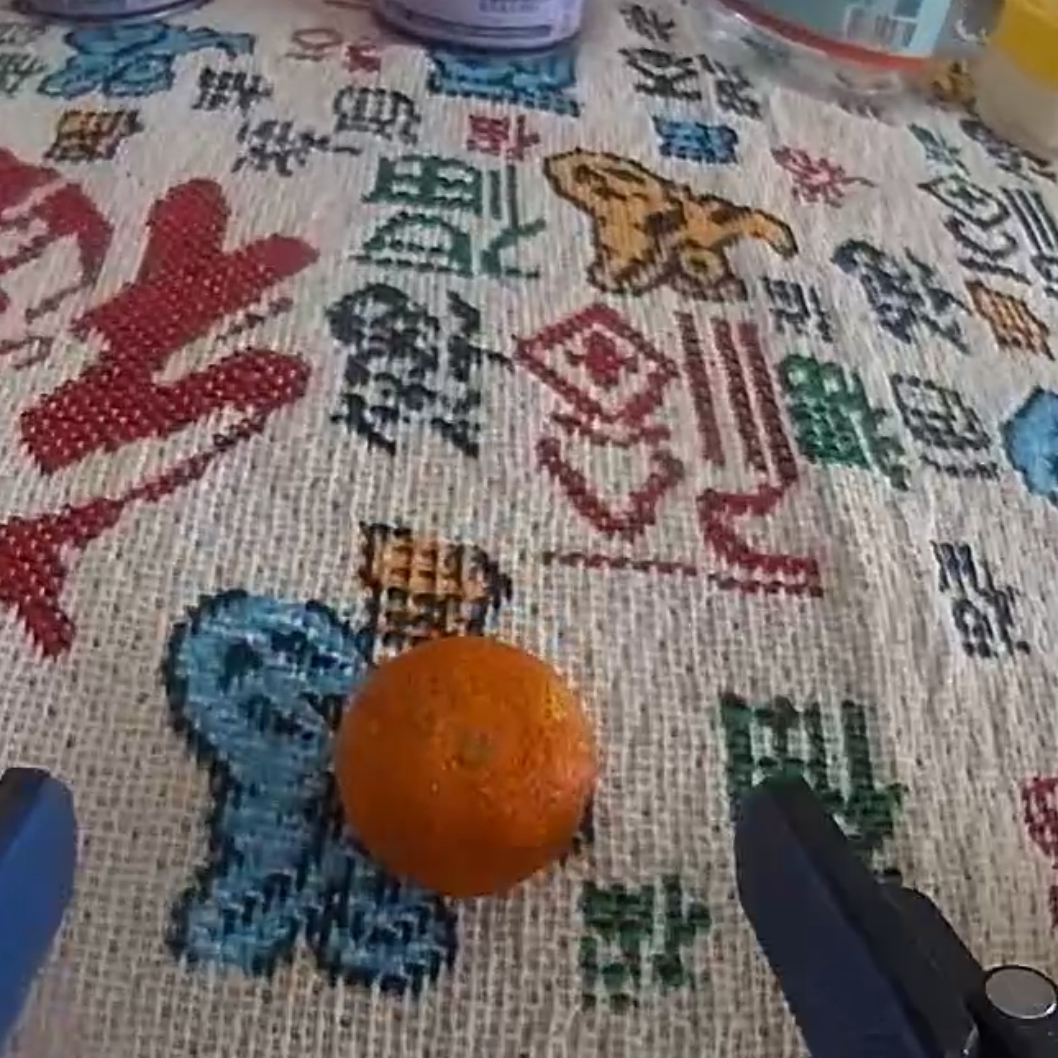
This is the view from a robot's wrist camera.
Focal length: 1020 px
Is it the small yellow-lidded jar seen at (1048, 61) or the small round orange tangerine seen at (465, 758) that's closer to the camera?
the small round orange tangerine

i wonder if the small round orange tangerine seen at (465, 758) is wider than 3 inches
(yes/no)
no

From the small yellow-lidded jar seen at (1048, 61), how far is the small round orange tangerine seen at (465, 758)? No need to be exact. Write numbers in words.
twelve inches

